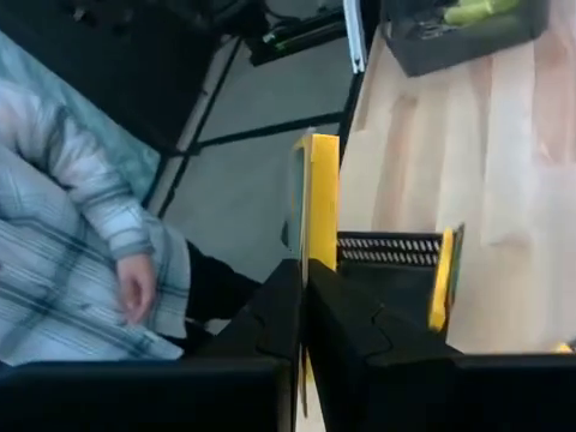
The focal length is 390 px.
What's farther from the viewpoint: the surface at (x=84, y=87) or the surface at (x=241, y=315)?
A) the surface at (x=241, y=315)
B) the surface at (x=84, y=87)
B
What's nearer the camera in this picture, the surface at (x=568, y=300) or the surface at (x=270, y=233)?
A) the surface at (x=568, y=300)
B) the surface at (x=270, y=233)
A
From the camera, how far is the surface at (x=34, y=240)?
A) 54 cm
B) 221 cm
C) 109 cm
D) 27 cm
A
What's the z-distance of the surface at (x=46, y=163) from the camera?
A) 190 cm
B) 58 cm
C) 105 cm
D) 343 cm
B
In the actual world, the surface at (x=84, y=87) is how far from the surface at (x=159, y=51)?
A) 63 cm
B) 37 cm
A
